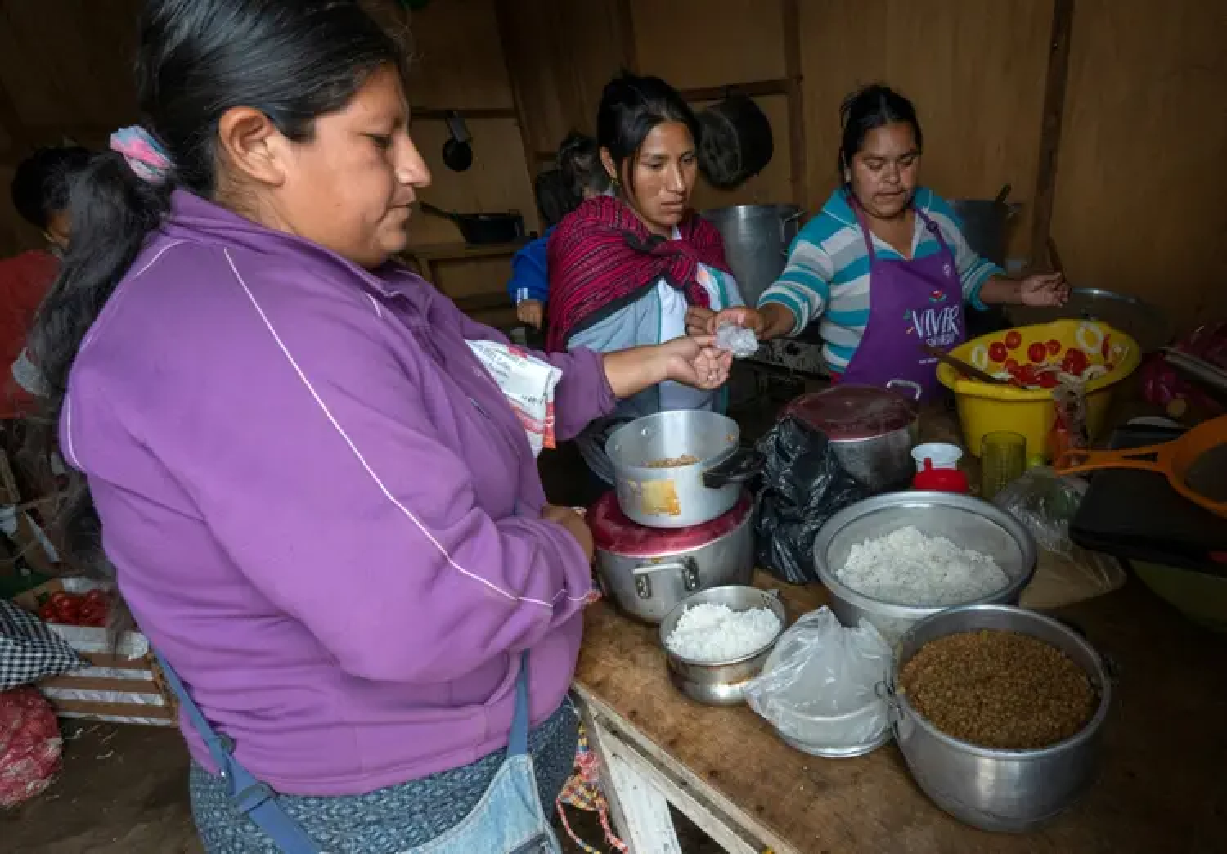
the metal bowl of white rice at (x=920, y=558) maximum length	0.4 m.
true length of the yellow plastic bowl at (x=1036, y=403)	0.4 m.
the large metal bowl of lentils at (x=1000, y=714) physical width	0.3 m.
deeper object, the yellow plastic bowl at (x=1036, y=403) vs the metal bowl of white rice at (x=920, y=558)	The yellow plastic bowl.
